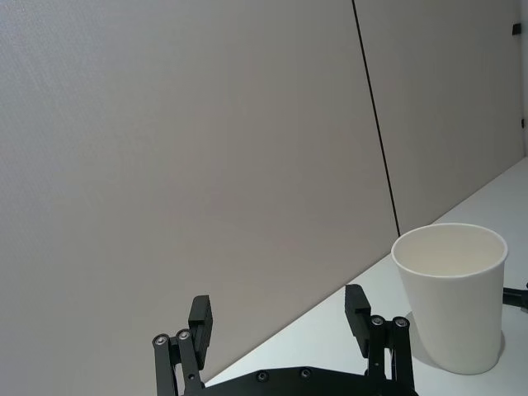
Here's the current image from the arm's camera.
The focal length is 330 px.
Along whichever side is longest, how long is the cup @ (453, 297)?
It comes to about 13.3 cm.
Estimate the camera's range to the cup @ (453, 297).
Its depth is about 24.7 cm.
